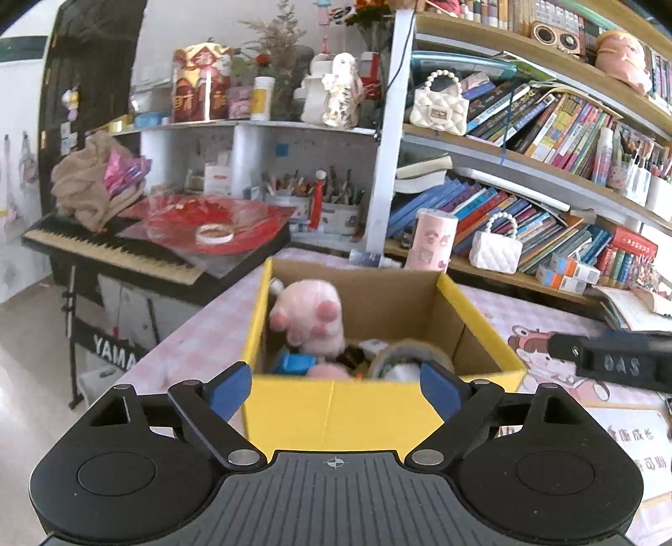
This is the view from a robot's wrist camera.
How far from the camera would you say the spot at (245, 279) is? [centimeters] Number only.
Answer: 57.6
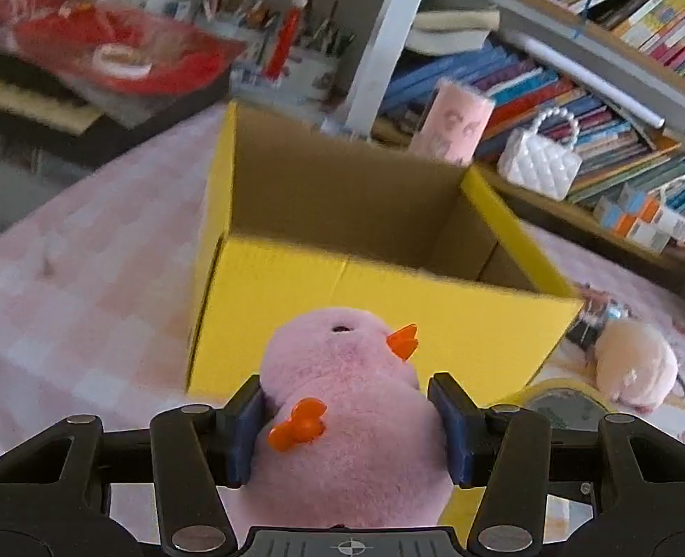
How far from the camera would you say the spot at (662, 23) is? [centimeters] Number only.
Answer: 66.6
